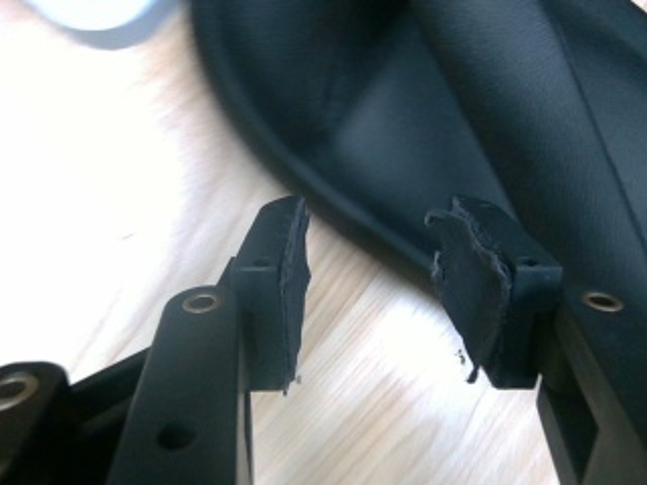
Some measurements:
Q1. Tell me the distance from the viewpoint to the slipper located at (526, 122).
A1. It's about 9.8 centimeters away.

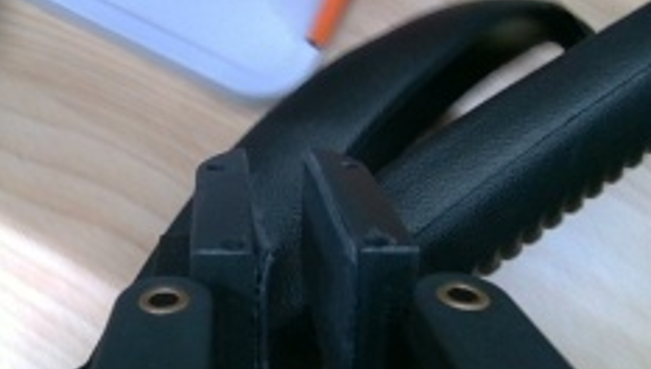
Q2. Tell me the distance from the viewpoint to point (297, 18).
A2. It's about 24.2 centimeters away.

